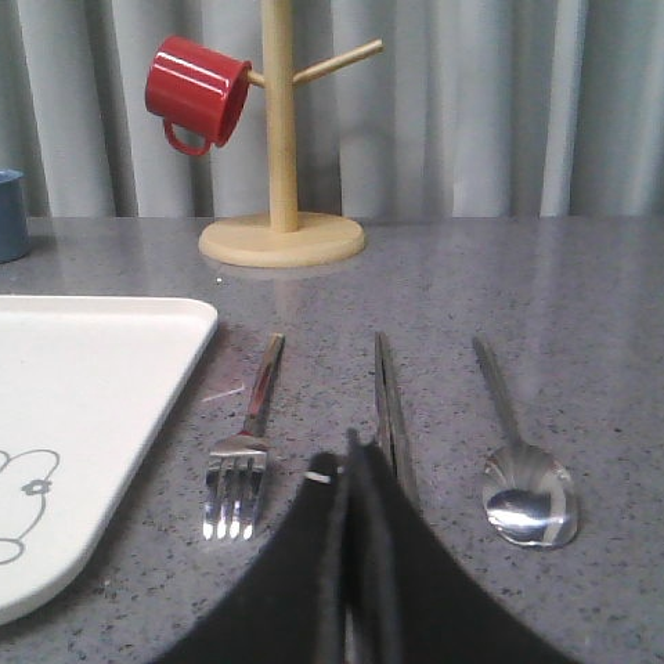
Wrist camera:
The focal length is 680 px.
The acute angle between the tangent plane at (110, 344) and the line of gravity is 90 deg.
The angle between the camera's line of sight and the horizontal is 24 deg.
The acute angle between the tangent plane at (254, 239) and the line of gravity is 89 deg.
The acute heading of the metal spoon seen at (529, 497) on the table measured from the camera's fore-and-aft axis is 9 deg.
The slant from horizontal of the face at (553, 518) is 1 deg.
